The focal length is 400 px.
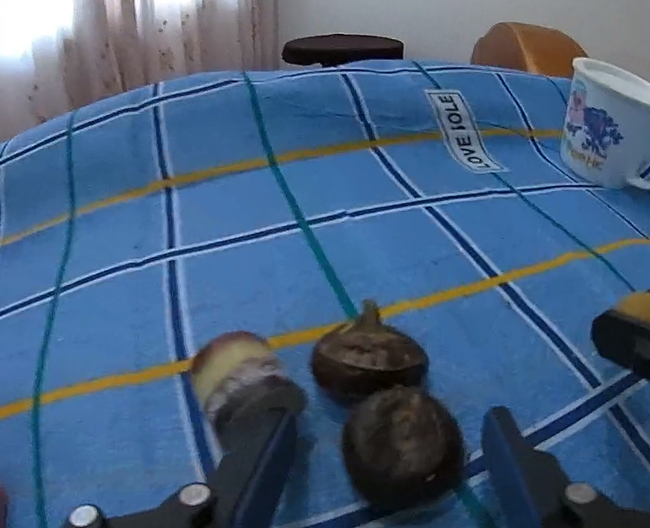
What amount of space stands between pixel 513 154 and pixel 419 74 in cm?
10.8

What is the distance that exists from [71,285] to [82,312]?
30mm

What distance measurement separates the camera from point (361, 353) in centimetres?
13.1

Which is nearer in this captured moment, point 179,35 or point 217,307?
point 217,307

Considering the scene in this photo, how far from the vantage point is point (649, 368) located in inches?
3.61

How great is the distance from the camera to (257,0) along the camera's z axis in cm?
184.1

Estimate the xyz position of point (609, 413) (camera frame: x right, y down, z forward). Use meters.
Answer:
(0.114, 0.059, 0.123)

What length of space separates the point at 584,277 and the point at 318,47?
75.10 inches

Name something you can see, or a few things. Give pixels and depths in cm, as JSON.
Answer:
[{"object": "dark round fruit", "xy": [400, 445], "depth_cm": 10.7}, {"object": "blue checked tablecloth", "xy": [269, 233], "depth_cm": 22.6}, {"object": "stem", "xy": [370, 315], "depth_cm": 14.3}]

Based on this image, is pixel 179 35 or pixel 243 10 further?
pixel 243 10

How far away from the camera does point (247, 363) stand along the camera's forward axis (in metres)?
0.124

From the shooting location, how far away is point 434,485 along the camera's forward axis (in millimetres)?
102

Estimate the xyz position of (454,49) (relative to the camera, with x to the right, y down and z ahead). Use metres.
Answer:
(0.696, -1.287, 2.022)

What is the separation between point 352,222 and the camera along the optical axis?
0.757ft

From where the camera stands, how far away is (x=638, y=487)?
0.097 metres

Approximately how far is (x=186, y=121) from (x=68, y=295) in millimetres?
154

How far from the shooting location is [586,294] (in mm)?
174

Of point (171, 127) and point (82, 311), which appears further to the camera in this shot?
point (171, 127)
